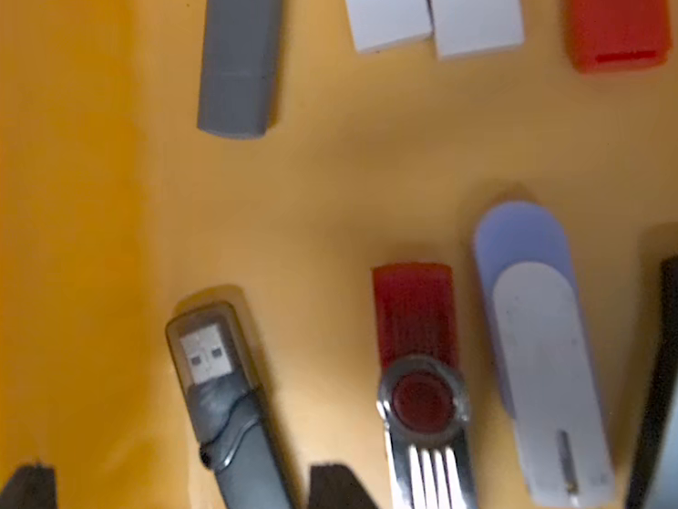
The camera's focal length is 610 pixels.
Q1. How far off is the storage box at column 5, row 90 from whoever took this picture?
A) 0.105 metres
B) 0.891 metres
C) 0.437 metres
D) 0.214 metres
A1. A

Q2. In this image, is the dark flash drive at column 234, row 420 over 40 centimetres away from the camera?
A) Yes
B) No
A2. B

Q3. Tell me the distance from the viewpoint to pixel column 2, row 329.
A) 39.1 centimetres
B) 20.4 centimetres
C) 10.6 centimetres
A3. C

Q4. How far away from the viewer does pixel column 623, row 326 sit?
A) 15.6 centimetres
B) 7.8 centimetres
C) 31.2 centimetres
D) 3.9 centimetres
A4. A

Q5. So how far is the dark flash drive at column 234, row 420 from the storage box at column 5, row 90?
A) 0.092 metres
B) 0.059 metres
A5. A

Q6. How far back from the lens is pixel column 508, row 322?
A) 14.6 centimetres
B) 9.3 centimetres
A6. A

